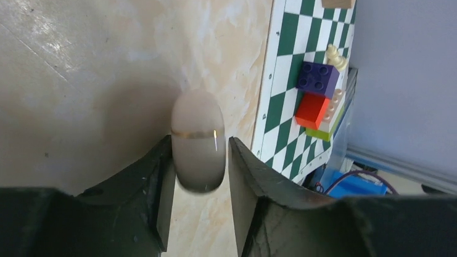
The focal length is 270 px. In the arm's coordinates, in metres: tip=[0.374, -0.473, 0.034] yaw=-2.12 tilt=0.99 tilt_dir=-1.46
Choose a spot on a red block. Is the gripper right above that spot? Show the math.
Red block: pixel (314, 103)
Spot straight below the gripper: (179, 136)
Error right in the image: about 0.215 m
Error up in the image: about -0.029 m (measured in the arm's xy plane; from this camera angle, the point appears above the landing spot)
Image right, in the arm's axes = (cos(yaw), sin(yaw)) = (cos(-2.12), sin(-2.12)) = (-0.522, -0.853)
Image up, in the arm's axes = (-sin(yaw), cos(yaw)) = (0.853, -0.522)
Move = error right * image right + error up * image up = 0.215 * (-0.522, -0.853) + (-0.029) * (0.853, -0.522) = (-0.137, -0.168) m
Goal = tip + move = (0.374, -0.473) + (-0.137, -0.168) = (0.237, -0.641) m
Distance to move = sqrt((-0.137)^2 + (-0.168)^2) = 0.217 m
Lined up (within 0.02 m)? 0.217 >= 0.02, so no
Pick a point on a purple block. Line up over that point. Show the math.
Purple block: pixel (317, 78)
Spot straight below the gripper: (179, 136)
Error right in the image: about 0.187 m
Error up in the image: about 0.007 m
Image right, in the arm's axes = (cos(yaw), sin(yaw)) = (cos(-2.12), sin(-2.12)) = (-0.522, -0.853)
Image up, in the arm's axes = (-sin(yaw), cos(yaw)) = (0.853, -0.522)
Move = error right * image right + error up * image up = 0.187 * (-0.522, -0.853) + 0.007 * (0.853, -0.522) = (-0.092, -0.163) m
Goal = tip + move = (0.374, -0.473) + (-0.092, -0.163) = (0.282, -0.636) m
Distance to move = sqrt((-0.092)^2 + (-0.163)^2) = 0.187 m
Lined up before moving (within 0.02 m)? 0.187 >= 0.02, so no
